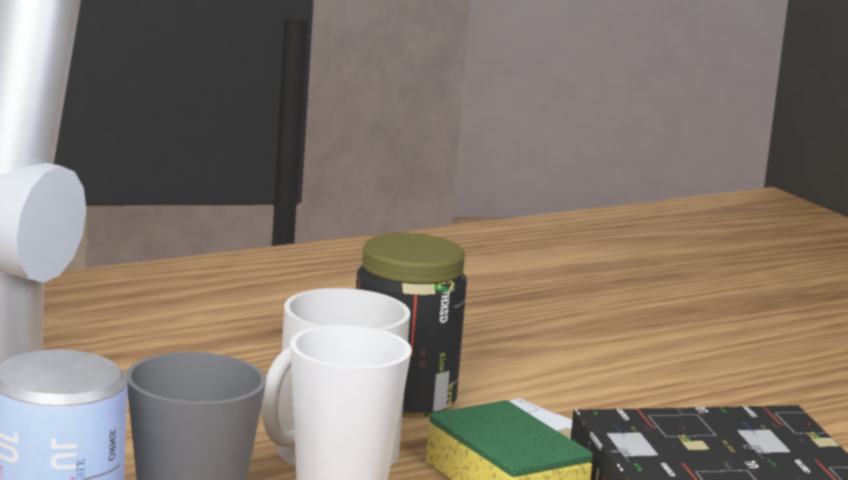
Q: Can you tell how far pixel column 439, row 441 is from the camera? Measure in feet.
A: 4.3 feet.
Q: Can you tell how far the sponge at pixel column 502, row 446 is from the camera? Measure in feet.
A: 4.2 feet.
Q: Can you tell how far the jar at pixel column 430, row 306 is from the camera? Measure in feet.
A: 4.5 feet.
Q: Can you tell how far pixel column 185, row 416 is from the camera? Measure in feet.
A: 3.8 feet.
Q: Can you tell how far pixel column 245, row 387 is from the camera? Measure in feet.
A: 4.0 feet.
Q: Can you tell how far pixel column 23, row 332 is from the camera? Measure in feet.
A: 4.3 feet.
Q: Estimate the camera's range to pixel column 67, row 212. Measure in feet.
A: 4.3 feet.
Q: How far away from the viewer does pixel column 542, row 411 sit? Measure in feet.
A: 4.7 feet.
